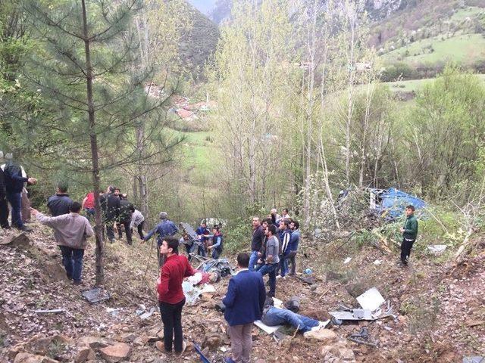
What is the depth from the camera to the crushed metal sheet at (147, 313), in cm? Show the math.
Edge pixels: (140, 318), (155, 308)
Real span across the view: about 34.5 cm
Span in pixels = sqrt((155 - 140)^2 + (318 - 308)^2) = 18 px
Focal length: about 380 px
Depth = focal length * real span / span in pixels = 380 * 34.5 / 18 = 728.3 cm
